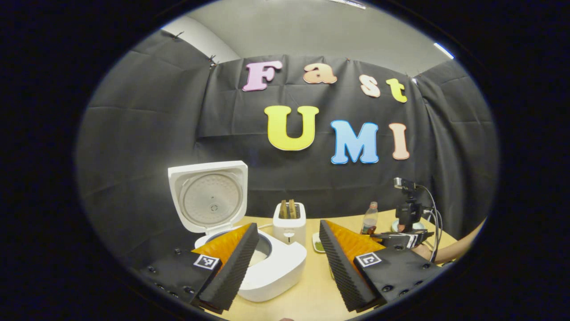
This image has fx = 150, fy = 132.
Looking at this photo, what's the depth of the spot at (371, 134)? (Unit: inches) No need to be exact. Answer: Around 34 in.
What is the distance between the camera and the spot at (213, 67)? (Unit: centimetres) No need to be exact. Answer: Around 87 cm.
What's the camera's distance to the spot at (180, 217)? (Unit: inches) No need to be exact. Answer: Around 12 in.
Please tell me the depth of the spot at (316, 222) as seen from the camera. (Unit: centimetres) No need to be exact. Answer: Around 78 cm.
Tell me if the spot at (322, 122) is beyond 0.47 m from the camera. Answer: Yes.
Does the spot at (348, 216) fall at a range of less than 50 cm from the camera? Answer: No.
